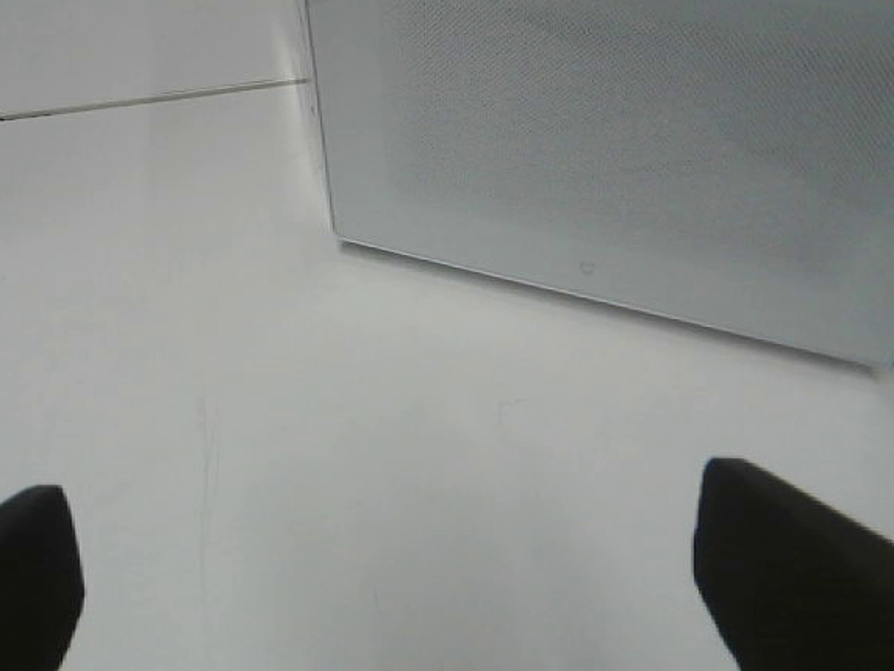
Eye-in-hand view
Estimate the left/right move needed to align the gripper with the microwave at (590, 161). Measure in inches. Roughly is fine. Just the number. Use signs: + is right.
4
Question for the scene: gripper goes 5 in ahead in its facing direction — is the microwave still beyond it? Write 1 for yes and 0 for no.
1
